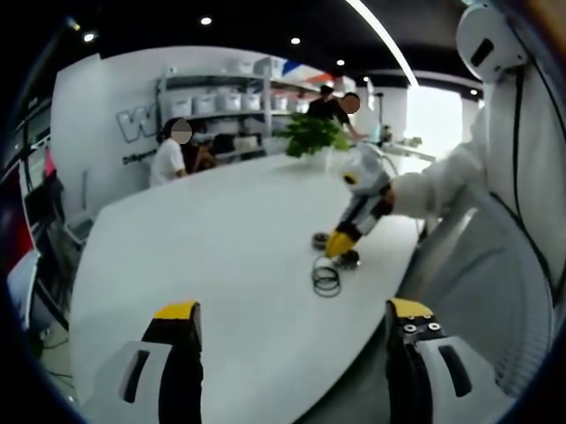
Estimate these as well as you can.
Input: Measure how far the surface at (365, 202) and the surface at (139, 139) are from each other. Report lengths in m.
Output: 2.64 m
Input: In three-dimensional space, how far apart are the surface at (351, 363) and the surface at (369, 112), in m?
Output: 5.56 m
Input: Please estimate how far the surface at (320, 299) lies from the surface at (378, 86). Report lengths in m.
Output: 5.97 m
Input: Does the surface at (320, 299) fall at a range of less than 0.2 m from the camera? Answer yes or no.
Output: No
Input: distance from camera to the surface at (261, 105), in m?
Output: 2.30 m
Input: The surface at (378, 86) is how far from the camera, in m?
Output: 4.01 m
